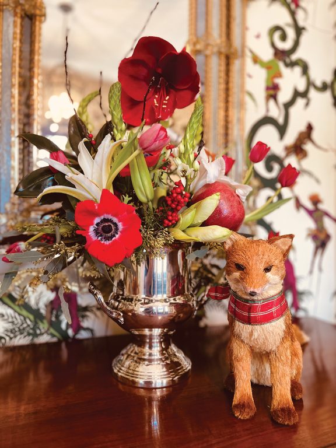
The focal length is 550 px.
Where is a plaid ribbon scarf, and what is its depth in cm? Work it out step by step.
Location: (257, 308)
Edge pixels: (228, 310), (287, 308)
Size in the image = √((287 - 228)² + (310 - 308)²) = 59 px
Actual size ≈ 9.5 cm
Distance = focal length × actual size / size in the image = 550 × 9.5 / 59 = 88.6 cm
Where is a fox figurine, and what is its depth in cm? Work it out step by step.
Location: (262, 327)
Edge pixels: (254, 241), (275, 420)
Size in the image = √((275 - 254)² + (420 - 241)²) = 180 px
Actual size ≈ 28.6 cm
Distance = focal length × actual size / size in the image = 550 × 28.6 / 180 = 87.4 cm
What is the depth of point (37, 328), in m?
1.219
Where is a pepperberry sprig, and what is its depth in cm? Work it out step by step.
Location: (174, 204)
Edge pixels: (164, 226), (181, 182)
Size in the image = √((181 - 164)² + (226 - 182)²) = 47 px
Actual size ≈ 7.8 cm
Distance = focal length × actual size / size in the image = 550 × 7.8 / 47 = 91.3 cm
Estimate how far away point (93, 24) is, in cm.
125.7
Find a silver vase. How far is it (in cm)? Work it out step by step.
Location: (151, 318)
Edge pixels: (146, 387), (165, 248)
Size in the image = √((165 - 146)² + (387 - 248)²) = 140 px
Actual size ≈ 24.9 cm
Distance = focal length × actual size / size in the image = 550 × 24.9 / 140 = 97.8 cm
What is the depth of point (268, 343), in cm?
87.5
